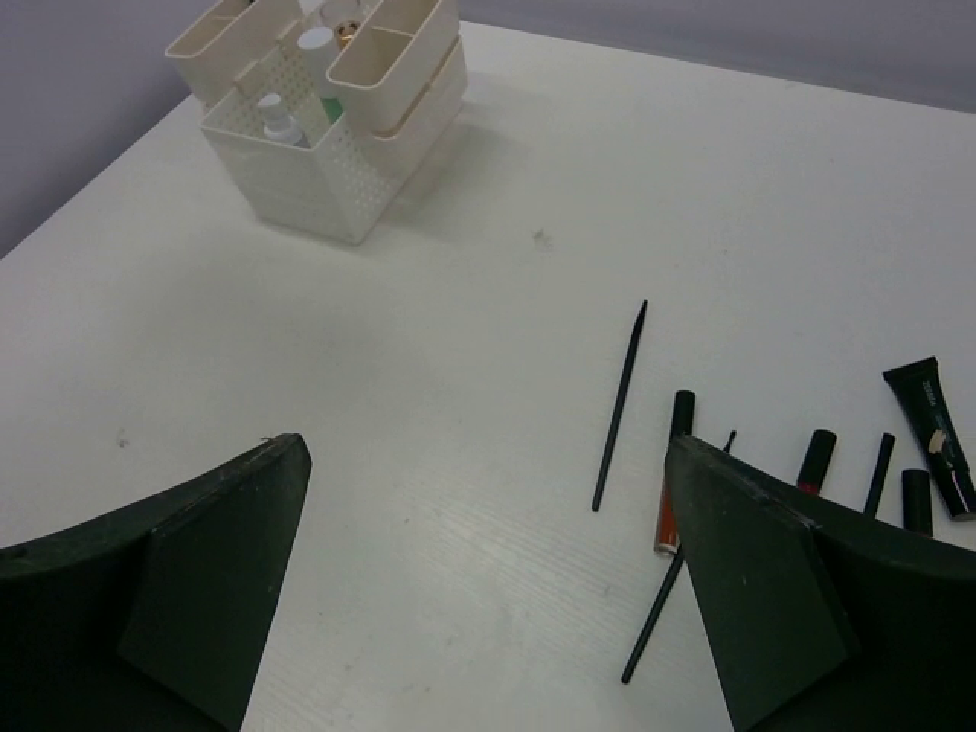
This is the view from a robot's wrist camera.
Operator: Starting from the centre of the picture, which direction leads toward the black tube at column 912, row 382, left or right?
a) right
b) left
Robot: a
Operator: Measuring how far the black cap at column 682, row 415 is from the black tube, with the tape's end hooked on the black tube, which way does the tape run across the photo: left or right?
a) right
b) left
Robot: b
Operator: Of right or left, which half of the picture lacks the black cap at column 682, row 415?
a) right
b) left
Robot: b
